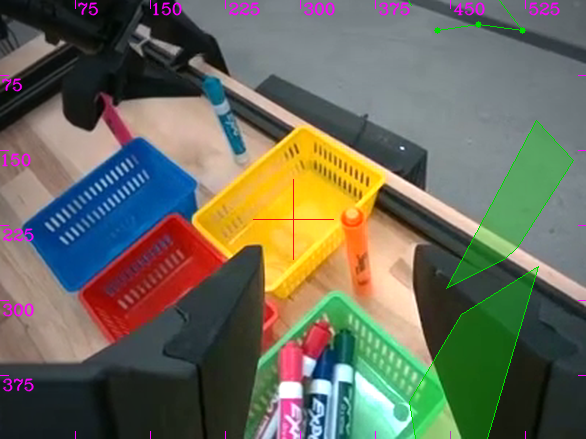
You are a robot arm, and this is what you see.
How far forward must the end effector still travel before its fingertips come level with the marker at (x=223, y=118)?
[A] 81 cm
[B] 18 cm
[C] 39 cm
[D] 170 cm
[C]
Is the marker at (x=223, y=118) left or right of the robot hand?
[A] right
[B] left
[B]
